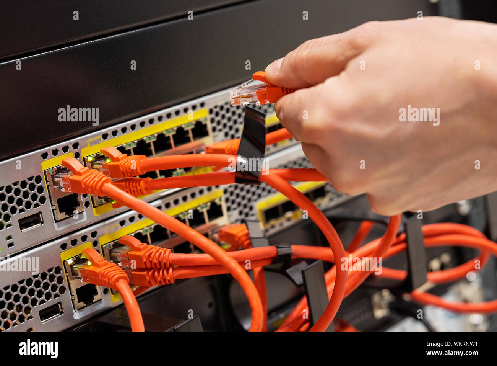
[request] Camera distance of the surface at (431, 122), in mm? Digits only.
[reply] 298
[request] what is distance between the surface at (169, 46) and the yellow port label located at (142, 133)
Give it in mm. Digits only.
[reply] 46
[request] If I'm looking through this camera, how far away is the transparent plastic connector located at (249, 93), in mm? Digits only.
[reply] 337
